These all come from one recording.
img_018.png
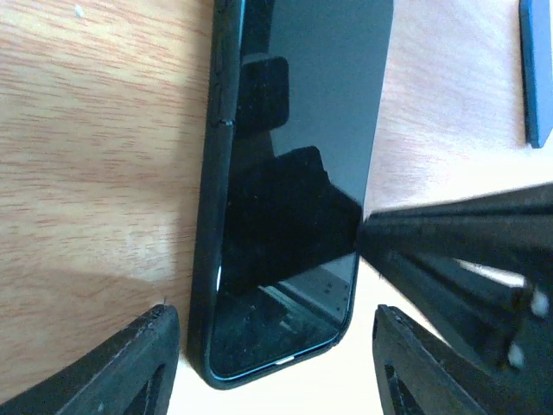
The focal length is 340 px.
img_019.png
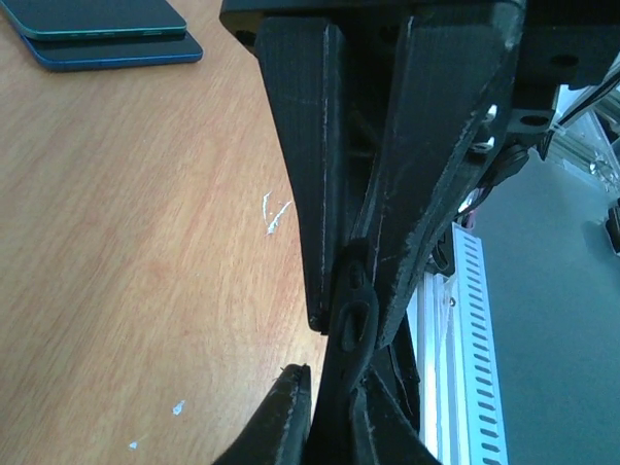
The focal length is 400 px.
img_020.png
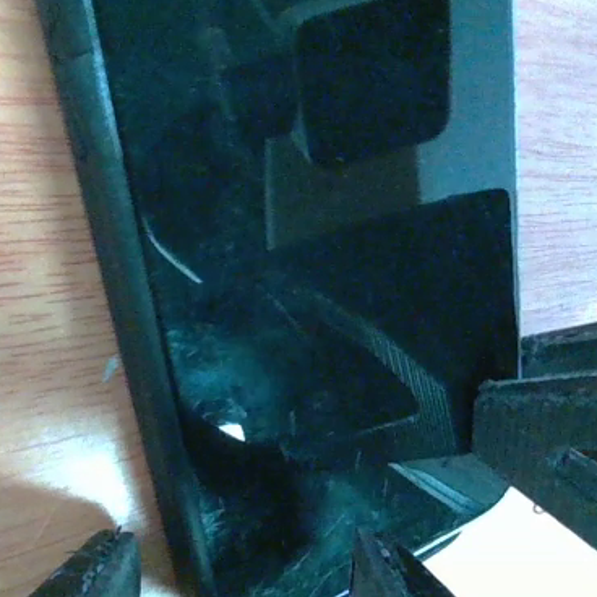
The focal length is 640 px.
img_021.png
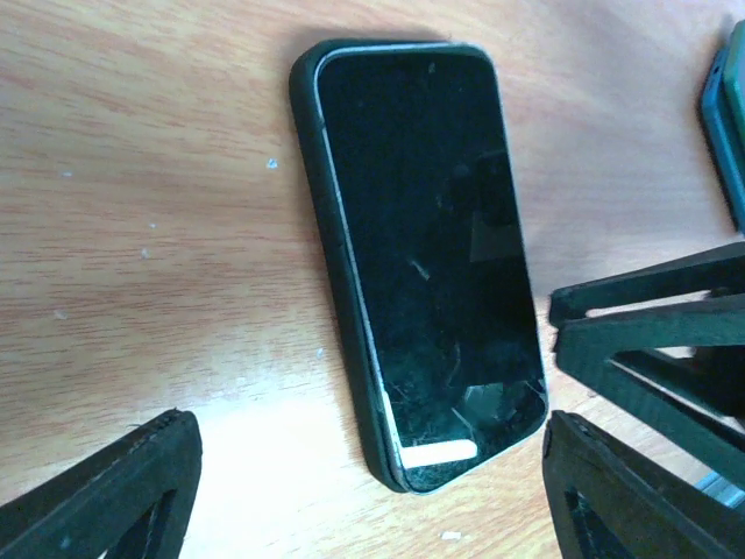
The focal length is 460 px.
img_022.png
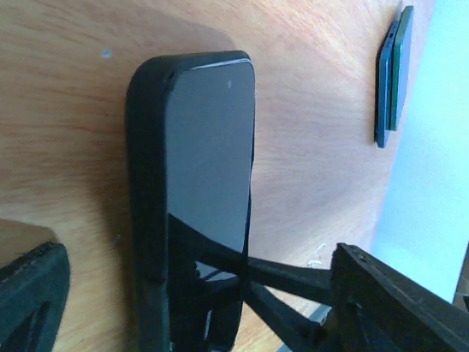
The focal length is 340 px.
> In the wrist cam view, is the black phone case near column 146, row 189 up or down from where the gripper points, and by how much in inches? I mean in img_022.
up: 0.6 inches
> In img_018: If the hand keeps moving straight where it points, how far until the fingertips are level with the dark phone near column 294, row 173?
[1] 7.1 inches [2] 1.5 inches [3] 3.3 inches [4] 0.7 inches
2
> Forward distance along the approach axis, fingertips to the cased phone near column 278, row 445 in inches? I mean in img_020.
0.5 inches
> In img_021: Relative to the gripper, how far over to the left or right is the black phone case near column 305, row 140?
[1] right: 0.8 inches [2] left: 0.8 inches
2
